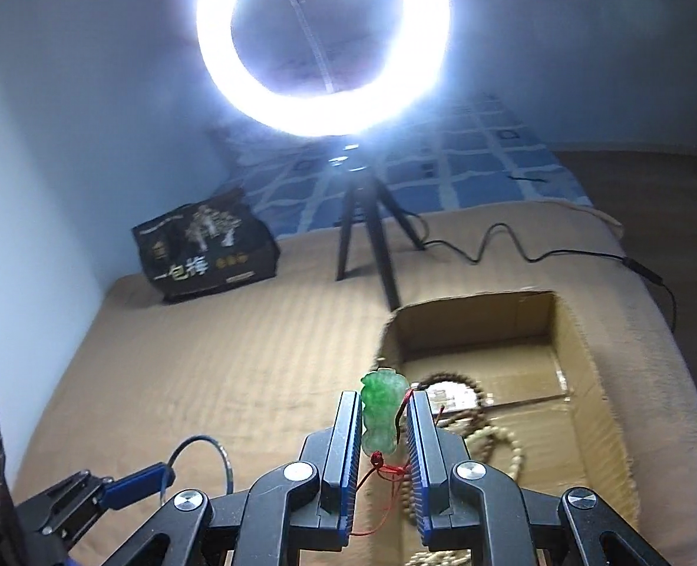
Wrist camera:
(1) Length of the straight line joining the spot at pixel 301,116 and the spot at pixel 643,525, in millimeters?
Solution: ~500 millimeters.
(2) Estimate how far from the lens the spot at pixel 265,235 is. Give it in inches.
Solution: ~21.9 inches.
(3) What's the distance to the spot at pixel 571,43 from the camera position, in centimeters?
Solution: ~108.6 centimeters.
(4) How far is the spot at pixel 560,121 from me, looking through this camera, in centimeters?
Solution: ~134.3 centimeters.
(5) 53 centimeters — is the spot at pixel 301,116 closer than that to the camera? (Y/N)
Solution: Y.
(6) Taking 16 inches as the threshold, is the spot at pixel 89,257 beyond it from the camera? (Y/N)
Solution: Y.
